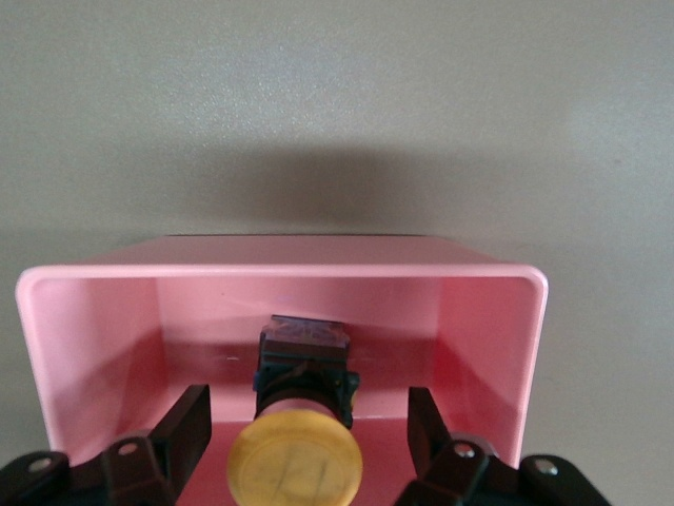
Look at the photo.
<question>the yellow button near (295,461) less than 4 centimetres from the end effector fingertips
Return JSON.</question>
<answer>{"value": false}</answer>
